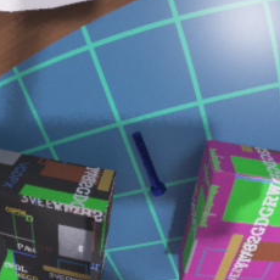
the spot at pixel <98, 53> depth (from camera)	142 mm.
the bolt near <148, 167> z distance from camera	160 mm.
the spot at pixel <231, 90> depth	144 mm.
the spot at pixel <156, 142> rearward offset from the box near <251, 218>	24 mm.
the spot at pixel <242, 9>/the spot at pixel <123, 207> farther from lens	The spot at pixel <123, 207>.
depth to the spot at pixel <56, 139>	164 mm.
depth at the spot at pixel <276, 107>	145 mm.
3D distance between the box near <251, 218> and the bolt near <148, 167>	60 mm.
